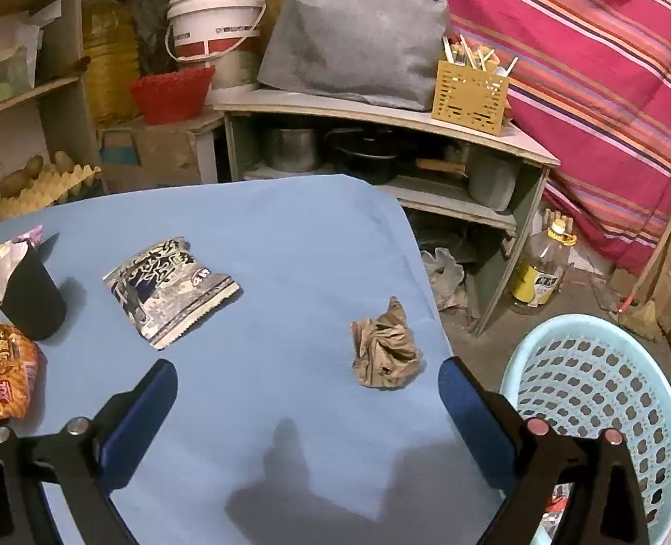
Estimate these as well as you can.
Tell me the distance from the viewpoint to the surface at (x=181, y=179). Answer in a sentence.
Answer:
The surface at (x=181, y=179) sits 61.5 cm from the camera.
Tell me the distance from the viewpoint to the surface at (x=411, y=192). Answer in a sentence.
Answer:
The surface at (x=411, y=192) sits 74.3 cm from the camera.
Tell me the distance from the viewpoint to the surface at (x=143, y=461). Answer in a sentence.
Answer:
The surface at (x=143, y=461) sits 14.1 cm from the camera.
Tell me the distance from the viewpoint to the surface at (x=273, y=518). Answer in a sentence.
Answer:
The surface at (x=273, y=518) sits 13.0 cm from the camera.
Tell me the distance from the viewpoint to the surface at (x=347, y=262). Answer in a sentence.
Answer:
The surface at (x=347, y=262) sits 29.9 cm from the camera.
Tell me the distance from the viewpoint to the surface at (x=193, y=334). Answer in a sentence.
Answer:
The surface at (x=193, y=334) sits 22.2 cm from the camera.
